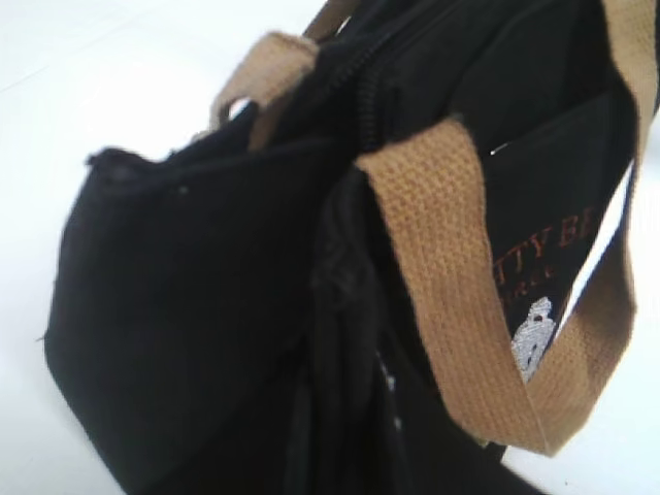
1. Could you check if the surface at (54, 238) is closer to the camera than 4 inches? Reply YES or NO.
NO
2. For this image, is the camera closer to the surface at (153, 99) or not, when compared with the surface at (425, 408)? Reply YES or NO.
NO
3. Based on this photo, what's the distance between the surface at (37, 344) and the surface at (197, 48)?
About 8.0 inches
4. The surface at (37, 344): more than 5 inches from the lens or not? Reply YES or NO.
YES
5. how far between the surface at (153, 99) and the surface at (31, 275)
About 4.8 inches
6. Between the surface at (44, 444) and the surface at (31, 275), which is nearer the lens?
The surface at (44, 444)
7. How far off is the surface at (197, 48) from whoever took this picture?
About 12.8 inches
